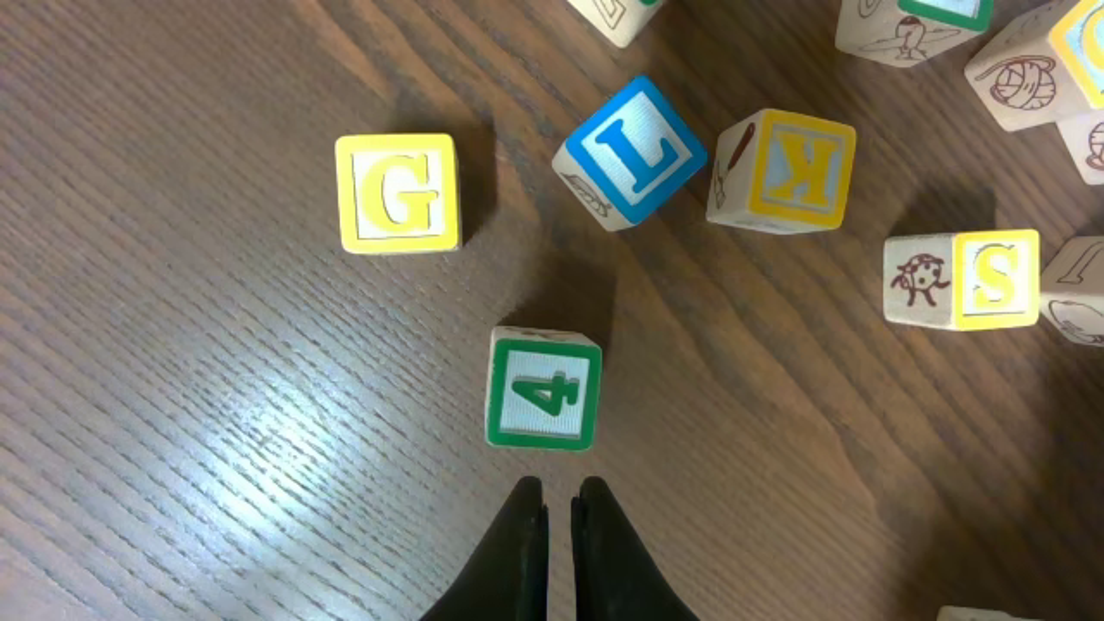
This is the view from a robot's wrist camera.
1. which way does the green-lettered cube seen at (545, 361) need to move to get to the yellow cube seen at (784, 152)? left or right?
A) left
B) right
B
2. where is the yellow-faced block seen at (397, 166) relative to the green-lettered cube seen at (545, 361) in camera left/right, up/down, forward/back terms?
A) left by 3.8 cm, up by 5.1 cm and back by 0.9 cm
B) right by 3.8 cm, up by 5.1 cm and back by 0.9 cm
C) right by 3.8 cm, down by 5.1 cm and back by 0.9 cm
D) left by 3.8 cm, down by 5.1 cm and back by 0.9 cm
A
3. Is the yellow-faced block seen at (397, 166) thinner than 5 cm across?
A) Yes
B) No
A
